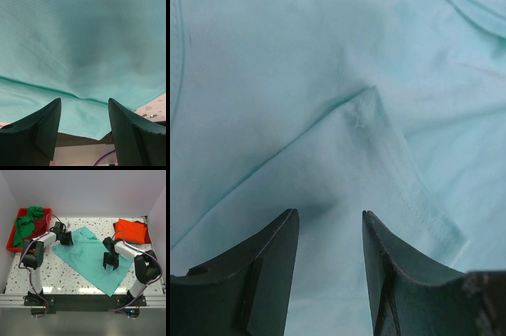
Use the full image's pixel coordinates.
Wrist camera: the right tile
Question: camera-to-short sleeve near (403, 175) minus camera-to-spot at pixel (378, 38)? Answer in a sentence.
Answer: The short sleeve near (403, 175) is more remote from the camera than the spot at pixel (378, 38) by 1.3 inches.

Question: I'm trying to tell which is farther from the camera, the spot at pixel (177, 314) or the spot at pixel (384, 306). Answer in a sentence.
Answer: Comparing the spot at pixel (384, 306) and the spot at pixel (177, 314), the more distant object is the spot at pixel (384, 306).

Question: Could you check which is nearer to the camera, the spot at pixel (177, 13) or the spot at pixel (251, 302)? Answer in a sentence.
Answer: Comparing the spot at pixel (177, 13) with the spot at pixel (251, 302), the nearer to the camera is the spot at pixel (251, 302).

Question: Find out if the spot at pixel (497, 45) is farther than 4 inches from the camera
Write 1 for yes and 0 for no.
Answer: 1

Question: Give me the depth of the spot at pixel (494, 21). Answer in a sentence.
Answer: In this image, the depth of the spot at pixel (494, 21) is roughly 7.2 inches.

